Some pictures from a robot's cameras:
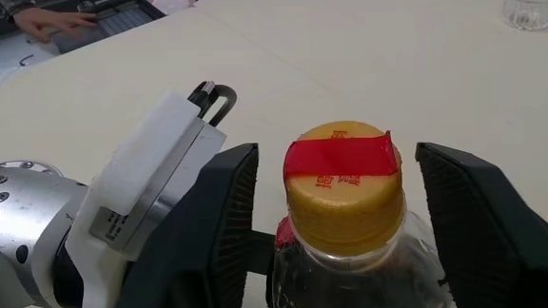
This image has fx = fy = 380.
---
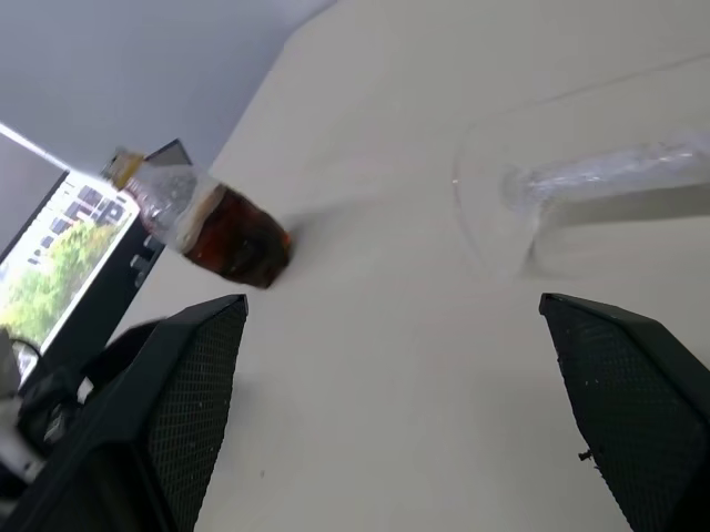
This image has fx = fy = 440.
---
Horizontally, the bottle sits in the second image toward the left.
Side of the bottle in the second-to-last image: right.
